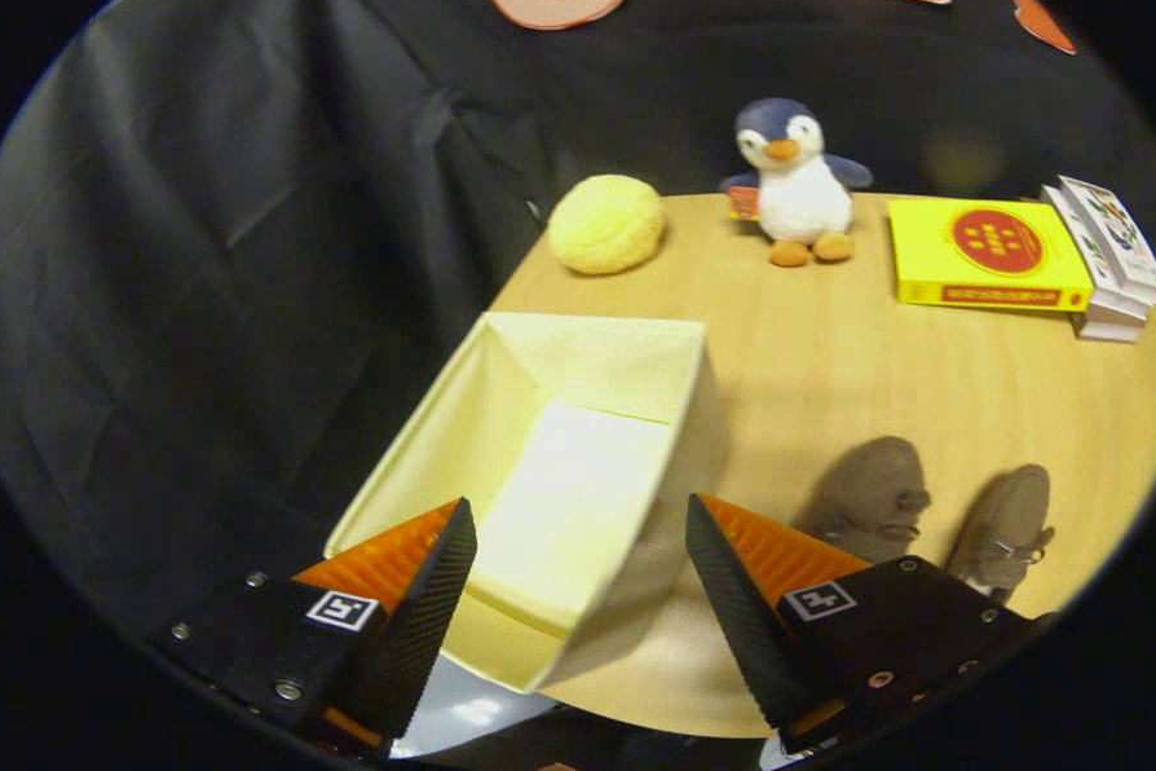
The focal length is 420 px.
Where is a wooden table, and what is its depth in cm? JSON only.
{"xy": [901, 392], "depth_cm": 31.1}
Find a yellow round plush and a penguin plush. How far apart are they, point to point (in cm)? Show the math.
Yellow round plush: at (607, 224), depth ≈ 52.5 cm
Penguin plush: at (798, 184), depth ≈ 41.7 cm
Gap in the image plane ≈ 22.2 cm
Depth gap = 52.5 - 41.7 = 10.8 cm
Distance = √(gap in the image plane² + depth gap²) = √(22.2² + 10.8²) = 24.7 cm
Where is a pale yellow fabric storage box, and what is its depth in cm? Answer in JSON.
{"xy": [643, 362], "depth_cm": 30.2}
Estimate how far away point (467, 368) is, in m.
0.336
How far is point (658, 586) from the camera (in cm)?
24.5
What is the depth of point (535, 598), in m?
0.301
